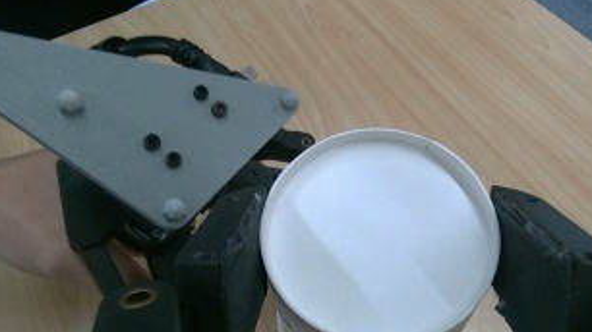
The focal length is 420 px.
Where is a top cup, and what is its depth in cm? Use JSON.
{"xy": [380, 249], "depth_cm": 8.8}
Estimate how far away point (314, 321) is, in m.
0.08
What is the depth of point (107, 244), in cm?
15.3
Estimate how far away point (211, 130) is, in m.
0.13
